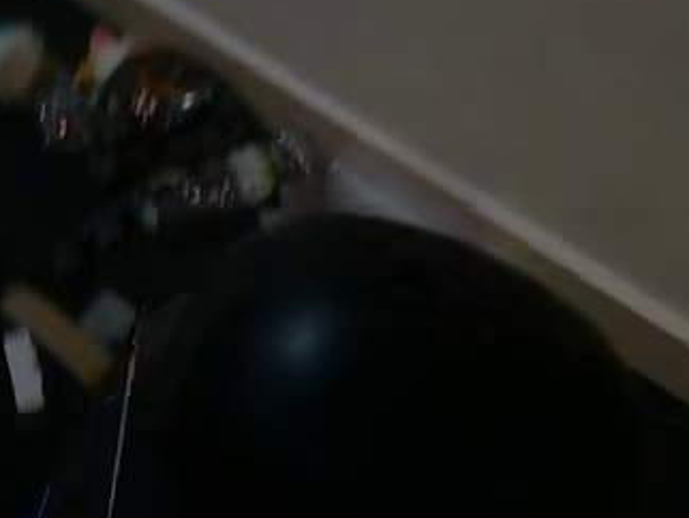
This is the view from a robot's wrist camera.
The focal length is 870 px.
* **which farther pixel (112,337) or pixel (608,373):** Pixel (112,337)
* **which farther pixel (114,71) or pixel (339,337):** Pixel (114,71)
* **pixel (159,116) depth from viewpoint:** 76 cm
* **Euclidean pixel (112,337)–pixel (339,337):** 64 cm
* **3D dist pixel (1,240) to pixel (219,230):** 19 cm
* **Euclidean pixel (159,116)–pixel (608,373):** 71 cm
